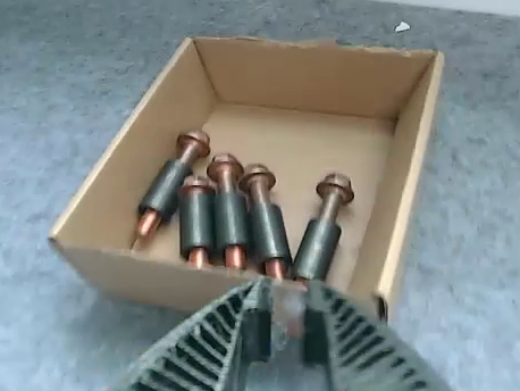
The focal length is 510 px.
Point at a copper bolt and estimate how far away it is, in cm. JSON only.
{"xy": [336, 193], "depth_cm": 26.6}
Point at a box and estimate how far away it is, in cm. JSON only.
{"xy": [310, 109], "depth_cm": 32.2}
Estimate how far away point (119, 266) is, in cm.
22.8
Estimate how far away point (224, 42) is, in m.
0.30
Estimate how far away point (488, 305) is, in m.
0.23
